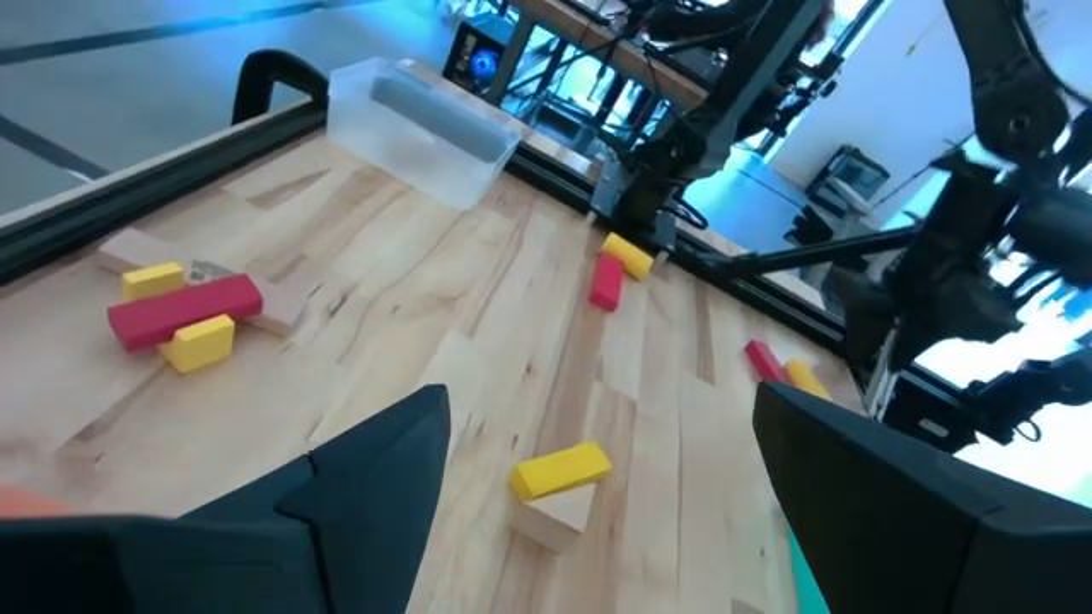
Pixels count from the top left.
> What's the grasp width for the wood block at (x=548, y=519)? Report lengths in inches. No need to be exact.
2
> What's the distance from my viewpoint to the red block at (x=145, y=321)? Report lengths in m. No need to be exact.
0.31
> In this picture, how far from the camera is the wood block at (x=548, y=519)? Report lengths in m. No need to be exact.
0.33
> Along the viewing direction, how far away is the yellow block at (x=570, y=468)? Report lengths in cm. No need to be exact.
38
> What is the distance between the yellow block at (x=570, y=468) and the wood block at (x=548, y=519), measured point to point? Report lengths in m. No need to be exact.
0.06
